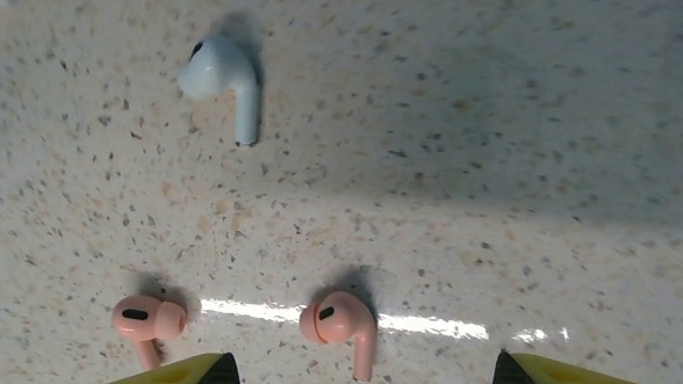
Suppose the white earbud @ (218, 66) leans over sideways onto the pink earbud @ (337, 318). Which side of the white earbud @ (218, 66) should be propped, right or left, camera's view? Right.
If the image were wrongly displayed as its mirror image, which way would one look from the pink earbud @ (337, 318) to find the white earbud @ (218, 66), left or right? Right.
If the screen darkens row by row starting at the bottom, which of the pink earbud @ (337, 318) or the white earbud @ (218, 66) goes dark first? The pink earbud.
